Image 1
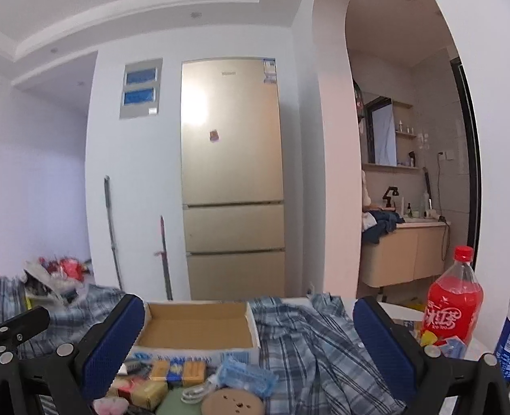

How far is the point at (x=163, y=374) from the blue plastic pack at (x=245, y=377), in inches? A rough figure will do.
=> 5
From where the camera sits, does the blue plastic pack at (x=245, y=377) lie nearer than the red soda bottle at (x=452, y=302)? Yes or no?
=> no
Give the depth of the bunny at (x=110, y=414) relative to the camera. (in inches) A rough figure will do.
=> 7
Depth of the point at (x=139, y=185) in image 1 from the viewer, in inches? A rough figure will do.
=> 68
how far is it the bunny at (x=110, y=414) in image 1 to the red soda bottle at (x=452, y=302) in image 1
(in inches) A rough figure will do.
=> 18
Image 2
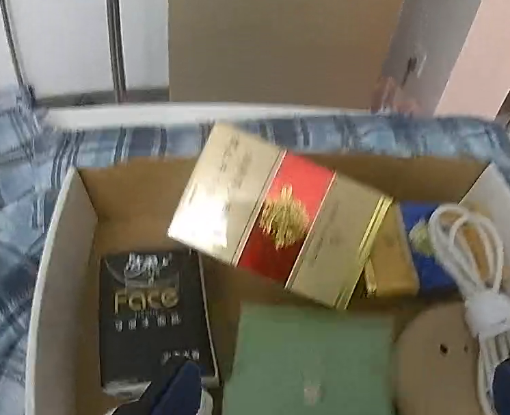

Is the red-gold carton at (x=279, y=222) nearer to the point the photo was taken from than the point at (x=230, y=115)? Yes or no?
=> yes
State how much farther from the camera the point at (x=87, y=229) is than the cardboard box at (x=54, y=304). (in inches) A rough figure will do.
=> 2
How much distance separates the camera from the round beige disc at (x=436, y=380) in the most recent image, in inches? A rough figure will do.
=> 6
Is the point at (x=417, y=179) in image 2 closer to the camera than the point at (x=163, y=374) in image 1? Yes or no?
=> yes
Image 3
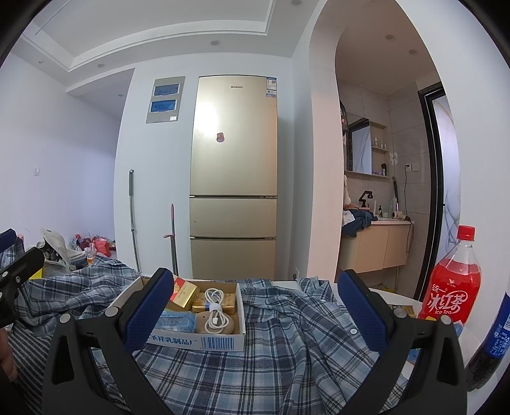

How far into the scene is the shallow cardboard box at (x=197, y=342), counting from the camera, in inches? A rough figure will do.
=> 9
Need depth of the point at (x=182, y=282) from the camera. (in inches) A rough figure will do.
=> 15
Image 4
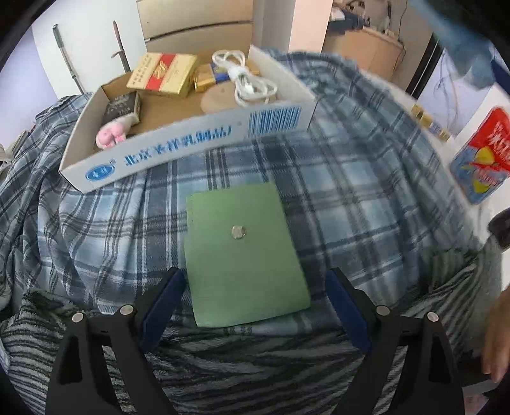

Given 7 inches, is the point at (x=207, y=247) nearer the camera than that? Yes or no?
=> yes
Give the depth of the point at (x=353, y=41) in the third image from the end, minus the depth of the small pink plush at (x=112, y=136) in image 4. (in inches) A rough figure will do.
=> 31
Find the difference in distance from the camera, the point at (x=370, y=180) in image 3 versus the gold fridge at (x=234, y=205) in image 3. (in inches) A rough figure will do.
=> 23
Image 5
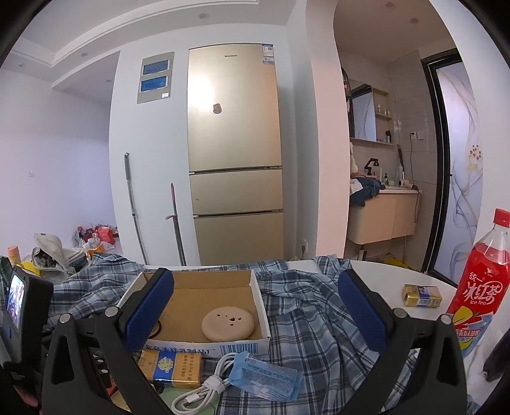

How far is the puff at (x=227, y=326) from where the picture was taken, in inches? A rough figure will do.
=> 10
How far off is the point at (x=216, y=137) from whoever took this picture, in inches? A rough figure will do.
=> 40
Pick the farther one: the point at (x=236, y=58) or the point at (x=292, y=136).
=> point at (x=292, y=136)
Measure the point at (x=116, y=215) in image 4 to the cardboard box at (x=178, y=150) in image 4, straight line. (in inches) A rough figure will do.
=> 3
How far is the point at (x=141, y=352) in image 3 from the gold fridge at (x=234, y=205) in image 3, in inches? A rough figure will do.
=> 39
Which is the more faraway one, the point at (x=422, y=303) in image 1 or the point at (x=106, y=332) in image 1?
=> point at (x=422, y=303) in image 1
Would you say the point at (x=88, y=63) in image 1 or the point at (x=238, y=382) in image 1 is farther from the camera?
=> point at (x=88, y=63) in image 1
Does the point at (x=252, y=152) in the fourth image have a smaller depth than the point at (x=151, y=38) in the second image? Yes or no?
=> yes
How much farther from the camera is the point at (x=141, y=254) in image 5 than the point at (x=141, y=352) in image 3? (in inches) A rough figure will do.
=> 57
